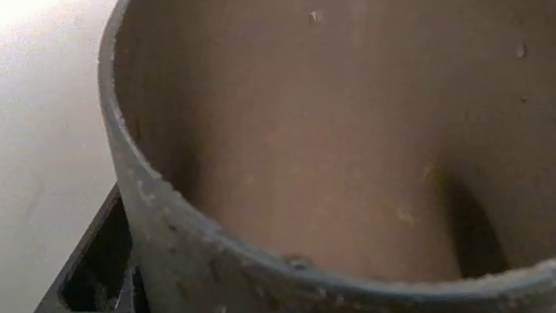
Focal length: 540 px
1. From the camera's point of view, how much farther is the spot at pixel (269, 204) than the spot at pixel (292, 310)? [centimetres] Just the number.
7.8
2. Tell me how far into the scene the spot at pixel (344, 90) sits, measured from the camera. [centimetres] Just the number.
11.4
3. Depth comparison between the spot at pixel (383, 175) and the spot at pixel (181, 283): which is farther?
spot at pixel (383, 175)
4. How much farther away does the spot at pixel (455, 140) sit than the spot at pixel (183, 231)? [centimetres] Just the number.
5.3
5. I'm wondering how far the spot at pixel (455, 140) is from the spot at pixel (344, 90). [centimetres] Just the number.
2.5
6. Give me the direct distance from the spot at pixel (383, 175) to the spot at pixel (292, 310). [centimetres] Just the number.
7.5
